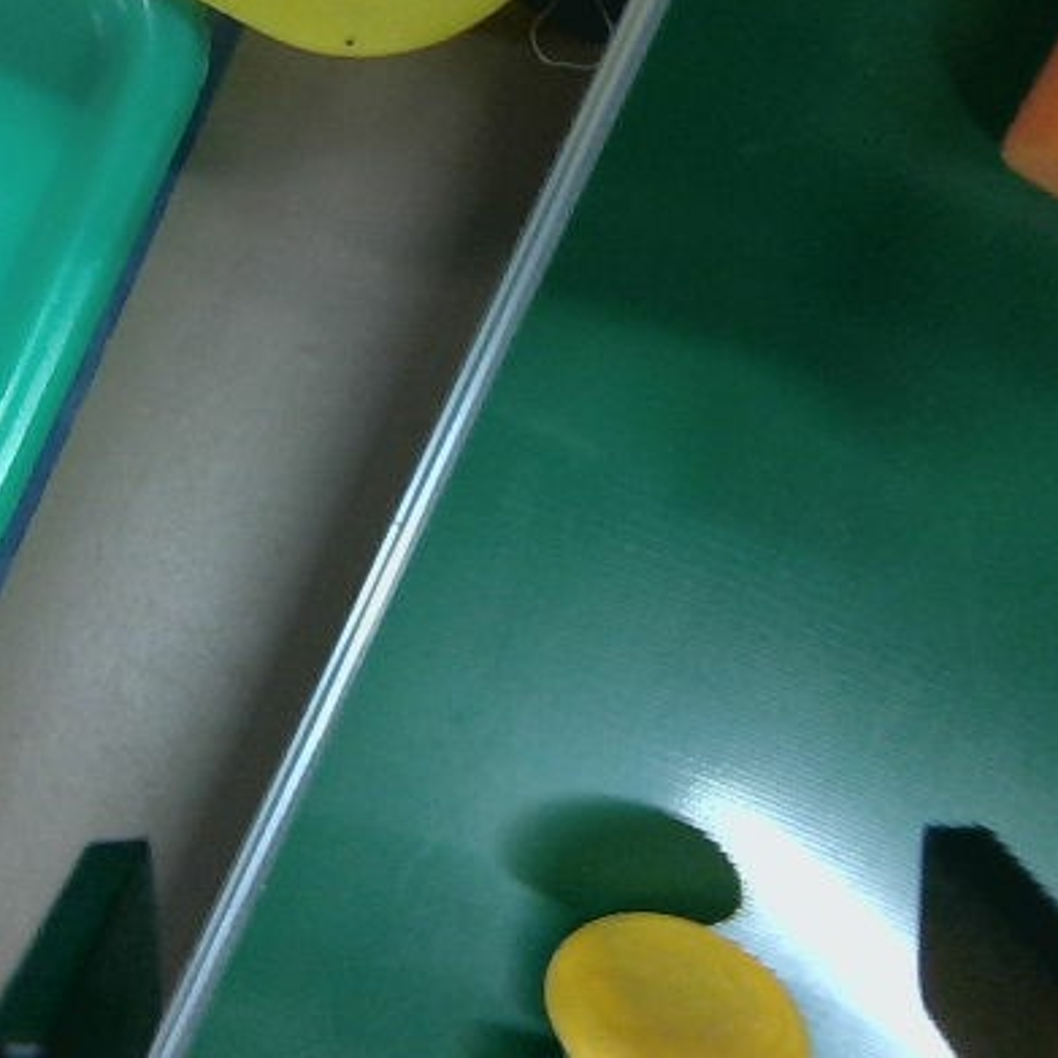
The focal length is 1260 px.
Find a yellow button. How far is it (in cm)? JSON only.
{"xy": [642, 983], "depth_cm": 19.3}
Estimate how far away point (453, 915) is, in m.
0.197
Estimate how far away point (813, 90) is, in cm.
17.0
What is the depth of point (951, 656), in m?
0.189
